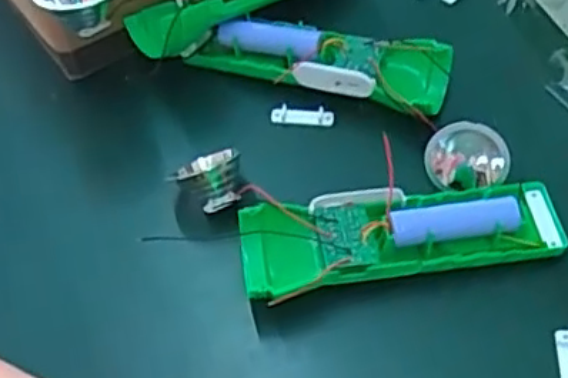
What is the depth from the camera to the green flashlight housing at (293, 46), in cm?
48.2
